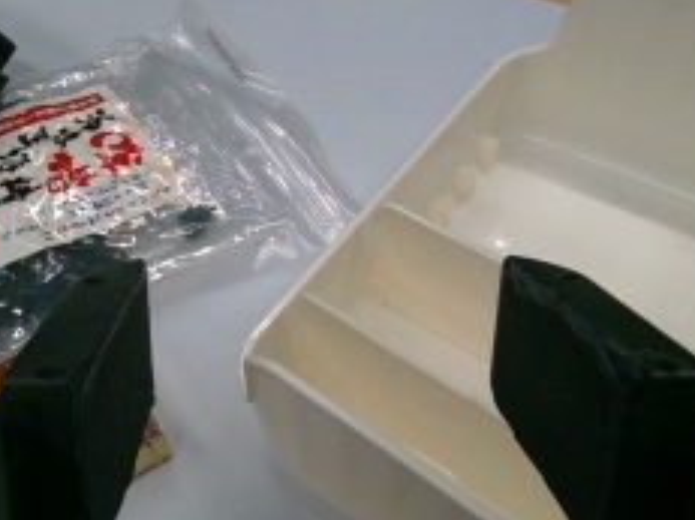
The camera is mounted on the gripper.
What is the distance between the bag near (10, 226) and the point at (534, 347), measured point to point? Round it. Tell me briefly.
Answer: About 10 inches apart.
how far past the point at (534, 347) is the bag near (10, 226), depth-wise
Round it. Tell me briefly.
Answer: Close to 7 inches.
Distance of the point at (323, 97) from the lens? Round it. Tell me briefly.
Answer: It's about 15 inches away.
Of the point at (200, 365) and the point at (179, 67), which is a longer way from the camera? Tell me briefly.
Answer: It's the point at (179, 67).
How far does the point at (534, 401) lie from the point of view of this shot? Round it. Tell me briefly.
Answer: Looks like 4 inches.
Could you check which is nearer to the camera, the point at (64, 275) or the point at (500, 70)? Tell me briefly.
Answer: The point at (64, 275) is closest.
